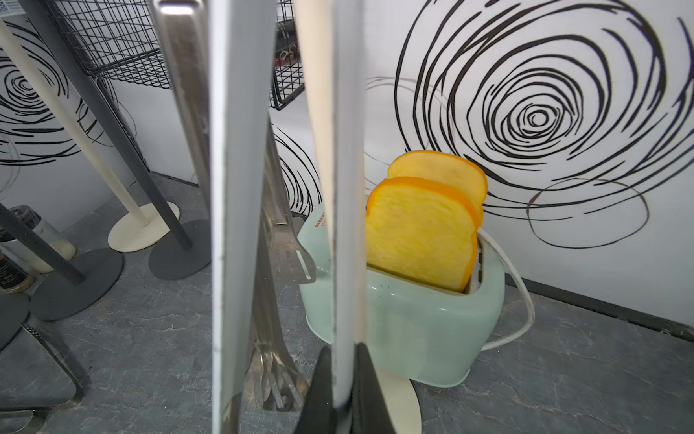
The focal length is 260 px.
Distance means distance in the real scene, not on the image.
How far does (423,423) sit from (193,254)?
0.46 m

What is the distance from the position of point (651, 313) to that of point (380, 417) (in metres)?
0.56

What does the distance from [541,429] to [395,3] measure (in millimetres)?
480

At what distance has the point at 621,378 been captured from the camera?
338 mm

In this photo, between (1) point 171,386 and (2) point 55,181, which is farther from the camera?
(2) point 55,181

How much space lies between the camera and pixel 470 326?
241 millimetres

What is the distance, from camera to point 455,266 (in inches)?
9.83

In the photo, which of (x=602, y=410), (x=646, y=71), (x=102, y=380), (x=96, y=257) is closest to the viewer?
(x=646, y=71)

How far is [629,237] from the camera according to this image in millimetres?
351

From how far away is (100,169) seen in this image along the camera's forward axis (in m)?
0.47

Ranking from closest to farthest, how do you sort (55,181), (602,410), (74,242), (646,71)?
(646,71) → (602,410) → (74,242) → (55,181)

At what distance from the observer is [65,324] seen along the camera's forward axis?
42.3cm

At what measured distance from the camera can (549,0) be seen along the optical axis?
0.811 ft

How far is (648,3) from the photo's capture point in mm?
226

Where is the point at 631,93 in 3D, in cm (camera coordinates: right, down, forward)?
(28.5, -11.6, 26.6)

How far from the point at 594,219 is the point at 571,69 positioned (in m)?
0.19

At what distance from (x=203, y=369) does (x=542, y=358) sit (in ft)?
1.50

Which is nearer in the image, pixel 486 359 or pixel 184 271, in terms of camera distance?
pixel 486 359

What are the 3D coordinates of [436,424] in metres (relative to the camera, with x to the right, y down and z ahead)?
(0.104, 0.225, 0.316)

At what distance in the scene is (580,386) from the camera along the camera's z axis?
33.4 cm

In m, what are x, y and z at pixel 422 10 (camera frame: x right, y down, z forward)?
(0.084, -0.215, 0.290)

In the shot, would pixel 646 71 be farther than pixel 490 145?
No

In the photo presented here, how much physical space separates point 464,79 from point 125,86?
2.373 feet
